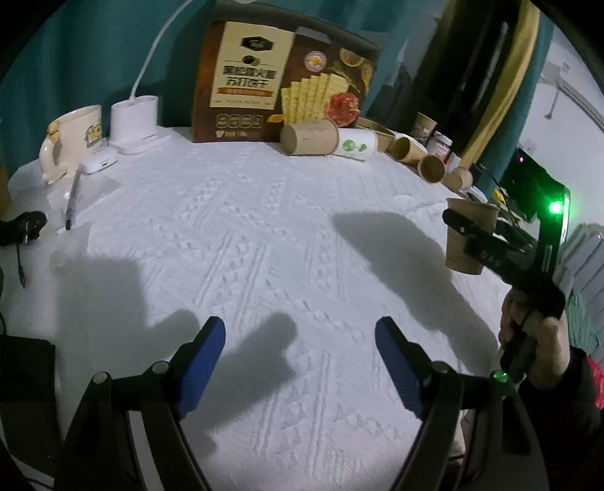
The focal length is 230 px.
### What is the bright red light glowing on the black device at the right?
The bright light on that device is green, not red.

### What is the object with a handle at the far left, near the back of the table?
A light-coloured mug

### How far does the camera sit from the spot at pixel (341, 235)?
about 258mm

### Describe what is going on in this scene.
A table covered with a white patterned cloth has a snack box, a mug, a pen and several paper cups around its edges, with teal curtains behind. On the right, a hand holds a black gripping device that has a paper cup at its end. Two dark gripper fingers with blue-grey pads reach in from the bottom of the view.

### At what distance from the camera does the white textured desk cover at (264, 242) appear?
about 218mm

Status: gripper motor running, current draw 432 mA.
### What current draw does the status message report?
The reported current draw is 432 mA.

